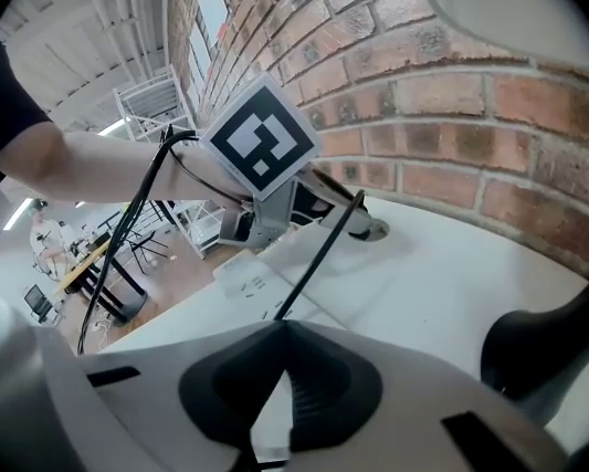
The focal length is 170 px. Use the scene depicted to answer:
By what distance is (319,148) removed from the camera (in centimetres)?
10.0

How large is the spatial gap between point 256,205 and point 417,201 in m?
0.24

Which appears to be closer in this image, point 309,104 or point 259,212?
point 259,212

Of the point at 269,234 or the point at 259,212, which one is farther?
the point at 269,234

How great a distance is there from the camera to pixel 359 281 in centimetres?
16.0

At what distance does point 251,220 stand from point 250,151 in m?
0.07

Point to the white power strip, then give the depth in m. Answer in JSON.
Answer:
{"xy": [250, 281], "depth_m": 0.159}

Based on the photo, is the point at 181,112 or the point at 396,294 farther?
the point at 181,112

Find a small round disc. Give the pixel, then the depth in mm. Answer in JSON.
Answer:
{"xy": [380, 229], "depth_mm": 216}

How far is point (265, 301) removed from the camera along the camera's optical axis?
13.9 centimetres

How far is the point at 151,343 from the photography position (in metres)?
0.14

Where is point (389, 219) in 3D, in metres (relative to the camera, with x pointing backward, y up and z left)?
(-0.227, 0.024, -0.140)

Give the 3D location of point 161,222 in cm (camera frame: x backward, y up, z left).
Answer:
(-358.0, 34.3, 340.9)

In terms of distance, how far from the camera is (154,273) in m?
1.74

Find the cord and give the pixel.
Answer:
(316, 264)

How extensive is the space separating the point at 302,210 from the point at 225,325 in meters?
0.14

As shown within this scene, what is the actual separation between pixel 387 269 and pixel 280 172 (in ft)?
0.47

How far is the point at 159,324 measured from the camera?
16.7cm

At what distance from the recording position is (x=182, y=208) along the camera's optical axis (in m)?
1.50

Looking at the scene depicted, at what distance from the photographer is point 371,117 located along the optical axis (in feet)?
0.70
